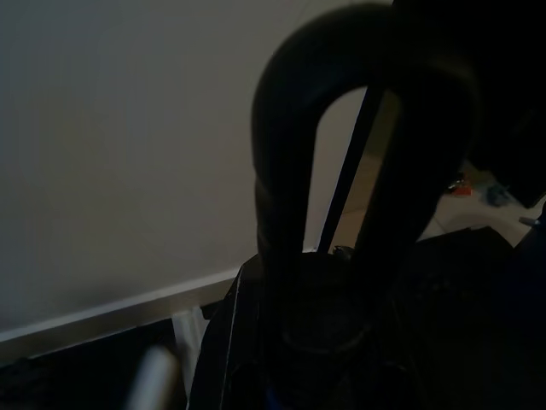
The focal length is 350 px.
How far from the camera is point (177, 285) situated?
69.0 cm

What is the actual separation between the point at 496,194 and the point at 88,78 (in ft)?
4.222

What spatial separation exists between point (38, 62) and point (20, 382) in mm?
525

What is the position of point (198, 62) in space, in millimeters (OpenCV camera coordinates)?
(-84, -155, 388)

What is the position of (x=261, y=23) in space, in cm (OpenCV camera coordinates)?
(-1.3, -19.6, 38.2)

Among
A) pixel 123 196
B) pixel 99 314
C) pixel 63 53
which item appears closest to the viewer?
pixel 63 53

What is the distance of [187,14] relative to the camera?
1.148ft

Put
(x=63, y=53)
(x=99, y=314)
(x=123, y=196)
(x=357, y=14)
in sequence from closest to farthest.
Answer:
1. (x=357, y=14)
2. (x=63, y=53)
3. (x=123, y=196)
4. (x=99, y=314)

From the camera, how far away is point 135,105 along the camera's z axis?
0.398m

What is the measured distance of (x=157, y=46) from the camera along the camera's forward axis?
0.362 m

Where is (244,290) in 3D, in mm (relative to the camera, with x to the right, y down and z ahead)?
(-6, 20, 77)

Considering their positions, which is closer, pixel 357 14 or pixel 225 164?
pixel 357 14

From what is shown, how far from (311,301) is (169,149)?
0.422 meters

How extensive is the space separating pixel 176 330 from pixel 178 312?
0.040 meters

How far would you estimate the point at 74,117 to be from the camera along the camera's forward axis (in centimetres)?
38.3

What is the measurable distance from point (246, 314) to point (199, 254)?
59.5 centimetres

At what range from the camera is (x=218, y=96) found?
426 mm

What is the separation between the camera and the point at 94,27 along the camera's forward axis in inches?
12.98

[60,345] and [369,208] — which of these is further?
[60,345]

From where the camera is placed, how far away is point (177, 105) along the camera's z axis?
0.416 meters

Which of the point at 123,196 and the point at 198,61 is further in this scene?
the point at 123,196

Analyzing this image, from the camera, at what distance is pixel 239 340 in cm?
6.7

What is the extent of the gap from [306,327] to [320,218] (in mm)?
626
